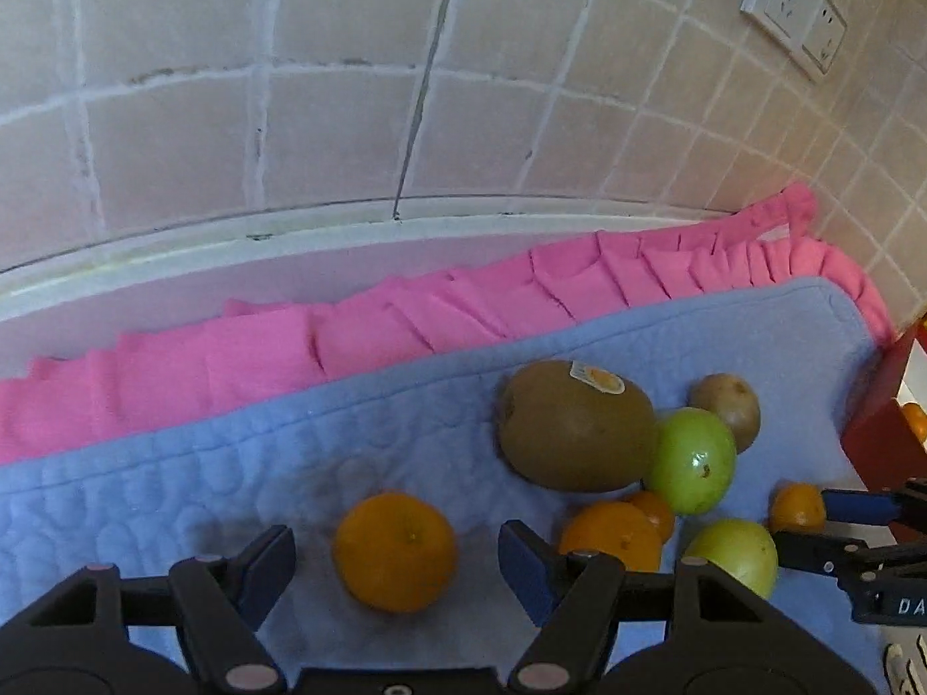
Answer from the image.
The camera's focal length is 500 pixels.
**Question:** Someone directly in front of the camera, looking back at it, wants to face the green round fruit at (693, 468). Should they turn left or right? Return JSON.
**Answer:** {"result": "left"}

**Question:** Suppose a pointer is wrongly resting on the green round fruit at (693, 468) instead of the small orange fruit at (396, 546). To fix it, should it slide right or left in the picture? Return JSON.
**Answer:** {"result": "left"}

